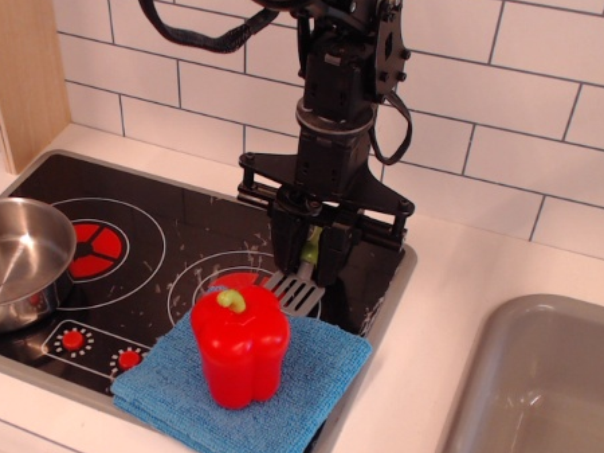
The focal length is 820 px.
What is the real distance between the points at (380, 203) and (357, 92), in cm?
6.8
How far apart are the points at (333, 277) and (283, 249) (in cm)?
3.4
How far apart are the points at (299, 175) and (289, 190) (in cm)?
2.2
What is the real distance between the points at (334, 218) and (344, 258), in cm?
2.4
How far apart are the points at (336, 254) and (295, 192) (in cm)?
4.2
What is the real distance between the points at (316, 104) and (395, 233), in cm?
8.7
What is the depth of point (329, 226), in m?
0.455
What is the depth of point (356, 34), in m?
0.371
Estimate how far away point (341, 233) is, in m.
0.453
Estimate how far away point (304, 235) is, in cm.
49.8
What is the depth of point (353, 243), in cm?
46.3
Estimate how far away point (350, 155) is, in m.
0.428
